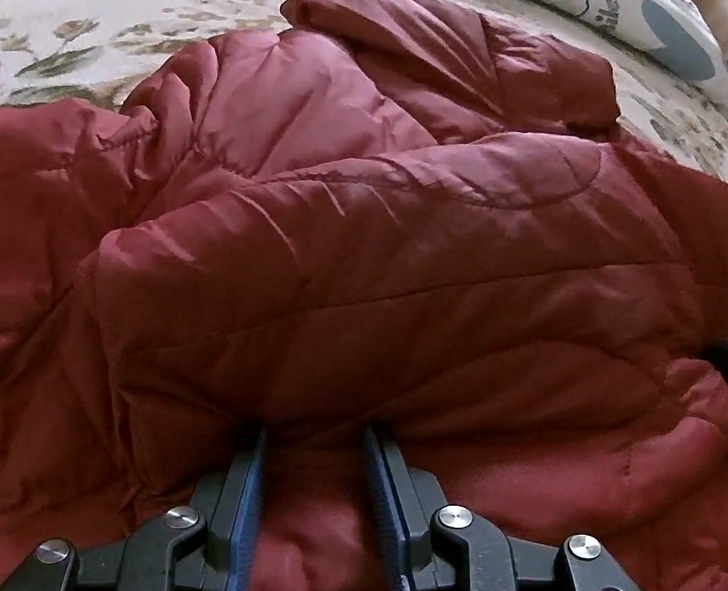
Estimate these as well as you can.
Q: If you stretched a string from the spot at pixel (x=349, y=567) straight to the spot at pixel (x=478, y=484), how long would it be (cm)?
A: They're about 4.2 cm apart.
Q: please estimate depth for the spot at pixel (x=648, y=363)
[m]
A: Depth: 0.130 m.
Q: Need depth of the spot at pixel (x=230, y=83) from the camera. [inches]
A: The spot at pixel (x=230, y=83) sits about 5.8 in away.
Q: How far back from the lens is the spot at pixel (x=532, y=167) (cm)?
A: I'd say 12.7 cm.
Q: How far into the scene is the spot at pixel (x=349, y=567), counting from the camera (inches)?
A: About 3.3 in.
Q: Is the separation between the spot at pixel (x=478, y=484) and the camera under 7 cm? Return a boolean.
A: false
